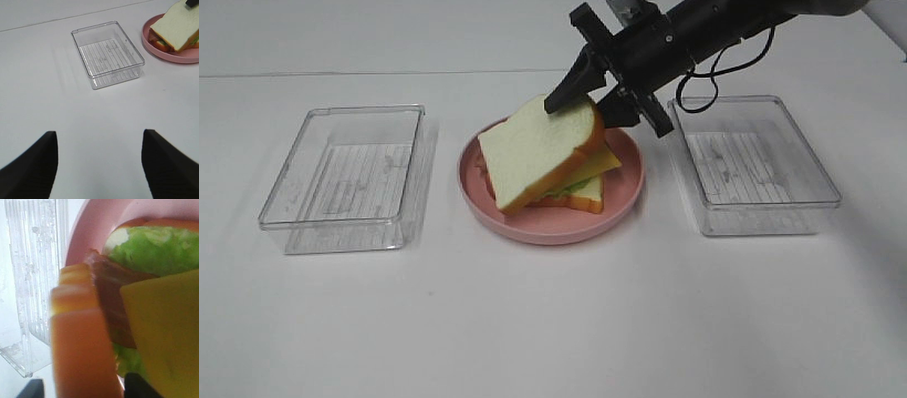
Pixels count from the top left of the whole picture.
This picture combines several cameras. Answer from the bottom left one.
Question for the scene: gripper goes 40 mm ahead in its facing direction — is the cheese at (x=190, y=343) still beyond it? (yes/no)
No.
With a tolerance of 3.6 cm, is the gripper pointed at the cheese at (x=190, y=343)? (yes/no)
No.
